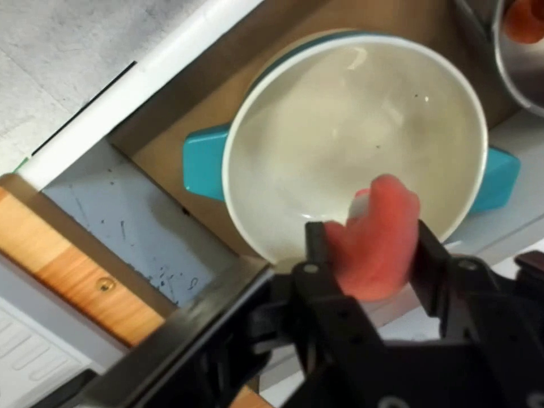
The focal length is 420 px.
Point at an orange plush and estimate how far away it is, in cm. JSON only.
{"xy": [371, 242], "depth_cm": 15.5}
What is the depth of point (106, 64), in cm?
69.6
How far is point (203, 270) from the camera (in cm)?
24.9
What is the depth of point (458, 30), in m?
0.221
